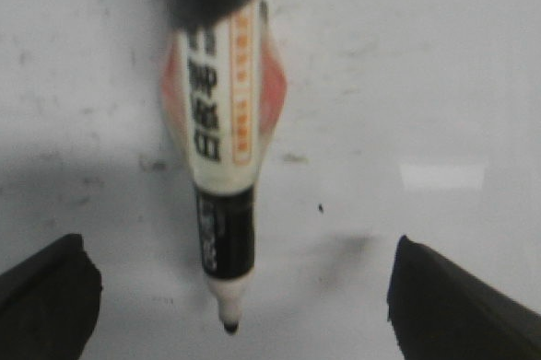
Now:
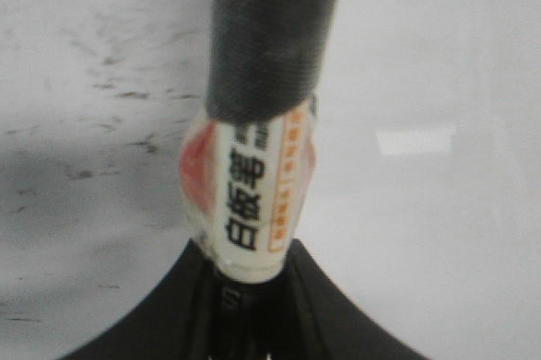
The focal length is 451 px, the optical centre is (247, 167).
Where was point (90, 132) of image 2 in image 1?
hidden
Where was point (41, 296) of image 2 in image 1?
hidden
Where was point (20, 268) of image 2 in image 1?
hidden
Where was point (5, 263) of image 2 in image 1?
hidden
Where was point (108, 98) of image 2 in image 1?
hidden
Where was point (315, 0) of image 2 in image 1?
on the gripper
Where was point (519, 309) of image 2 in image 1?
out of view
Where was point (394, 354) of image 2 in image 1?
on the gripper
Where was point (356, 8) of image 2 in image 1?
out of view
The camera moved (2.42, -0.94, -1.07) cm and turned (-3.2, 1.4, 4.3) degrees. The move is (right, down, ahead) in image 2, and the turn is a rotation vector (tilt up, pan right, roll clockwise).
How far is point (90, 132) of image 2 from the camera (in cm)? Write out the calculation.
Same point in image 1: hidden, so can't triangulate
Depth by eye ≈ 13.3 cm
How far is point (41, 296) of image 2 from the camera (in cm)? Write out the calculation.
Same point in image 1: hidden, so can't triangulate
Depth by eye ≈ 18.6 cm
